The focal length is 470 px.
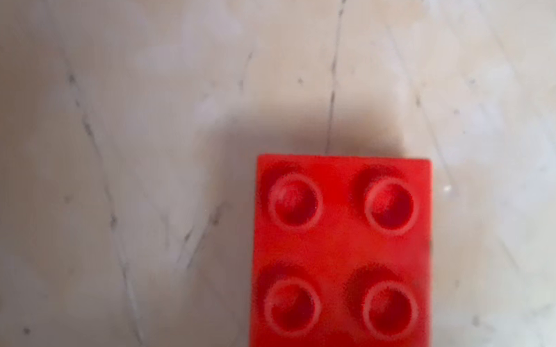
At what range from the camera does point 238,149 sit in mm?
111

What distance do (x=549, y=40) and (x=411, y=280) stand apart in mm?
61

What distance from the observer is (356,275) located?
84 mm

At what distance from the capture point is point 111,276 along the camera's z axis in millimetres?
117

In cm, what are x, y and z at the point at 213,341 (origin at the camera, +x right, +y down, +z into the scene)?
(-1.4, 3.5, 11.3)

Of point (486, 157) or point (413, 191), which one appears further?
point (486, 157)

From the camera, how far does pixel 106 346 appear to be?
0.118 meters

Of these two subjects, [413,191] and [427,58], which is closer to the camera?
[413,191]

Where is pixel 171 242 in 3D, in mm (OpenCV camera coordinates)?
(-24, 14, 114)

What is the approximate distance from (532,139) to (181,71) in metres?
0.083

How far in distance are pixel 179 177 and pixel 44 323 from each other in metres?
0.045

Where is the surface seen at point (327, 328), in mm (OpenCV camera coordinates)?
(9, 25, 85)

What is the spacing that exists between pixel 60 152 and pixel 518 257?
109mm

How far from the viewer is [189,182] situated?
0.113 m

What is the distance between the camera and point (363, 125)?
0.106 meters

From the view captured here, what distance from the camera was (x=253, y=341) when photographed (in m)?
0.088

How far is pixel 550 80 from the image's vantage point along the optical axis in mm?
98

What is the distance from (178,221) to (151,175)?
0.47 inches

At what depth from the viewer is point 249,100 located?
111 millimetres
